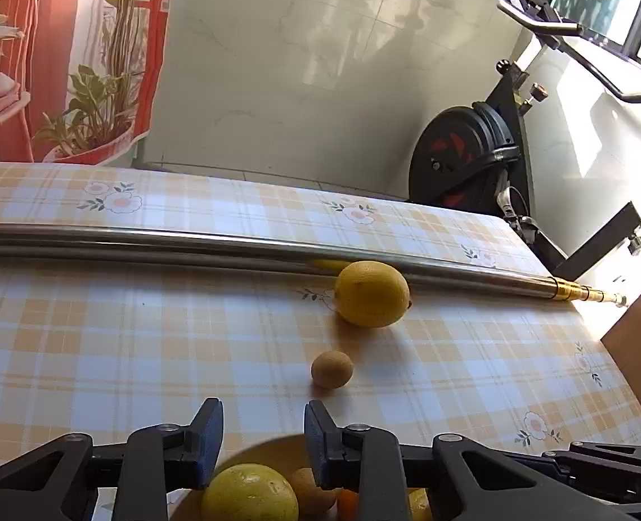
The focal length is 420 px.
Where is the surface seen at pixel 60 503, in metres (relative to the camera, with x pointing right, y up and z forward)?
(-0.044, -0.042, 0.053)

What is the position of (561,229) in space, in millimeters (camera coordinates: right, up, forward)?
(786, 121, 1201)

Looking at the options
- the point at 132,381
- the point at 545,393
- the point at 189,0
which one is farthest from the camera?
the point at 189,0

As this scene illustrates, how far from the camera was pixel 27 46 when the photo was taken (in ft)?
1.811

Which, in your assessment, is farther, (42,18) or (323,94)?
(323,94)

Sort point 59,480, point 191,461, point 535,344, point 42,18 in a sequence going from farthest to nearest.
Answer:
point 42,18
point 535,344
point 191,461
point 59,480

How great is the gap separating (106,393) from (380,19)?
1.455 metres

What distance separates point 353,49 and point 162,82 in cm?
65.1

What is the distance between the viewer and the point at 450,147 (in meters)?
1.335

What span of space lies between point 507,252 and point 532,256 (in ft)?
0.213

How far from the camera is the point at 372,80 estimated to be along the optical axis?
1.432 meters

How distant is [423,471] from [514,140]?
123.5cm

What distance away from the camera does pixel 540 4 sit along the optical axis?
101.2 centimetres

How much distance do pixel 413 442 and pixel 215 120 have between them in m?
1.303

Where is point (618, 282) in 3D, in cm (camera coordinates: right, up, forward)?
(59.7, -2.2, 68.2)

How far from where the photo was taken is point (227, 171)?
1.481 m

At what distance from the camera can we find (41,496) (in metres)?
0.053

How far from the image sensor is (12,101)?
1.892ft

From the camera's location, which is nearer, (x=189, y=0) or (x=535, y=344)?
(x=535, y=344)

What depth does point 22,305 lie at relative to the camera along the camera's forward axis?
246mm

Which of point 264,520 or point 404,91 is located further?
point 404,91

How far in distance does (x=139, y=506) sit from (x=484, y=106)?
1.382 metres

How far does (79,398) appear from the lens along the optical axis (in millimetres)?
214
